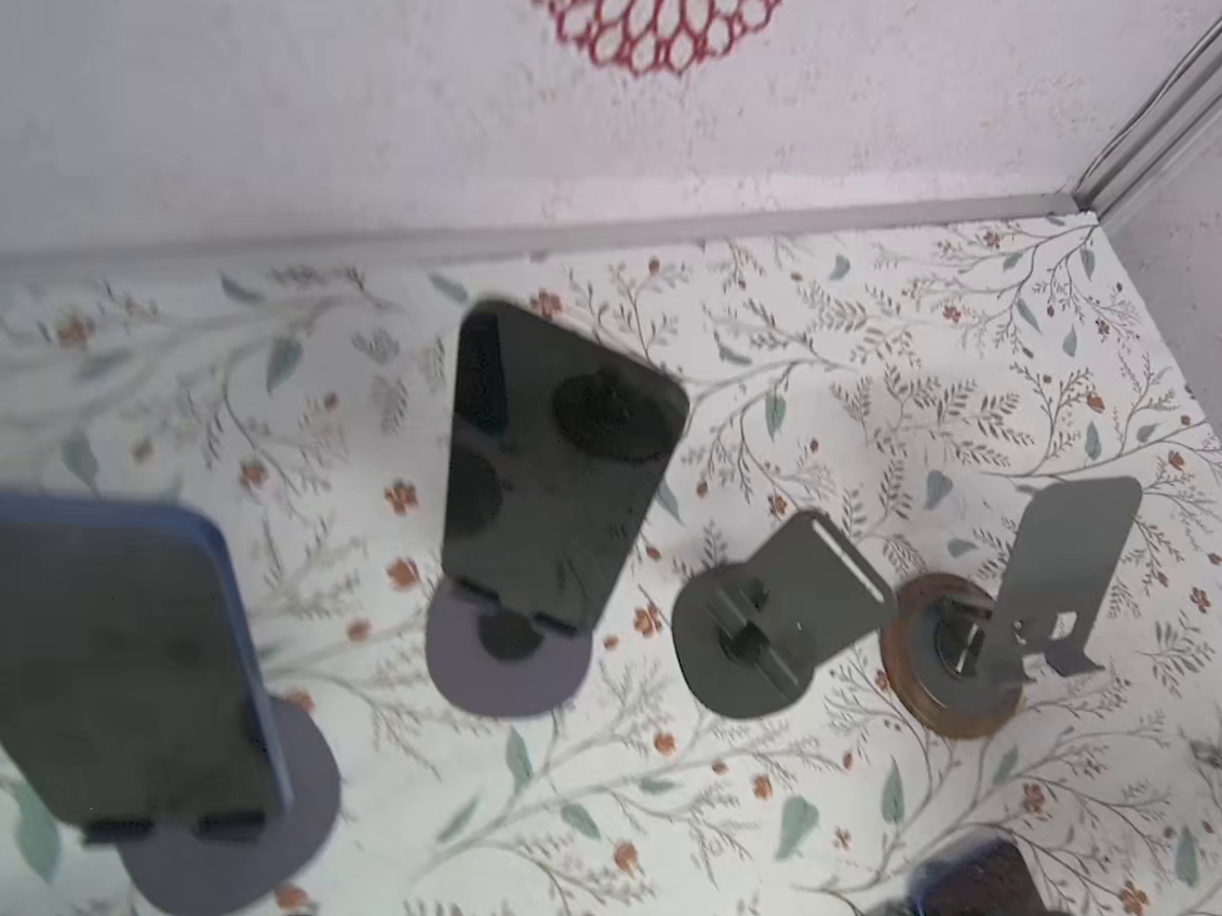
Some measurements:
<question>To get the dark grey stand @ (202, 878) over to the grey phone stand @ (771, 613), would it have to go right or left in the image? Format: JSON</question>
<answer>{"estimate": "right"}</answer>
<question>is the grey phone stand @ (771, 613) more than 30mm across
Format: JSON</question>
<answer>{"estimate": true}</answer>
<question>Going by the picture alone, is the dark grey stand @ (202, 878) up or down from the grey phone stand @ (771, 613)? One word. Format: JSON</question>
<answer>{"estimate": "down"}</answer>
